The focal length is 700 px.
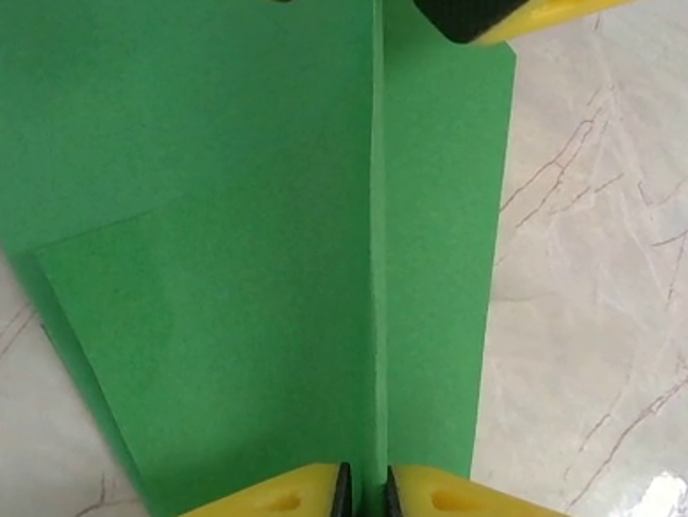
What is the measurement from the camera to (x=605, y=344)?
0.119m

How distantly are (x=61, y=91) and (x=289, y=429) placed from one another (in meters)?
0.064

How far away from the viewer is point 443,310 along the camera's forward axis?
114mm

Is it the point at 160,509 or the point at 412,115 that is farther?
the point at 412,115

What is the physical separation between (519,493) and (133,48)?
0.095 m

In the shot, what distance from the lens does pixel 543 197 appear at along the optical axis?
4.95 inches

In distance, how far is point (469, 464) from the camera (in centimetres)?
10.7

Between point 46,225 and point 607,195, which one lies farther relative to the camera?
point 607,195

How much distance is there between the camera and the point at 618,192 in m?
0.130

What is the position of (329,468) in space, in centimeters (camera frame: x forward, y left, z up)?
(8.7, 0.2, -2.6)

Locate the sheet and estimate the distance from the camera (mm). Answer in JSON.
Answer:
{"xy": [246, 167], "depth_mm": 114}

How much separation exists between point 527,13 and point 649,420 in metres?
0.071

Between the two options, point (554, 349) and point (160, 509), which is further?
point (554, 349)

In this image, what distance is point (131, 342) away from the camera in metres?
0.102

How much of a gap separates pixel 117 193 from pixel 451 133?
0.192ft

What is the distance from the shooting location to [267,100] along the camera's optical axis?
0.390 feet

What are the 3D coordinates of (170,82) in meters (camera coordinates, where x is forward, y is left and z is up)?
(0.116, 0.029, 0.029)

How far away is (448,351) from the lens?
0.112m
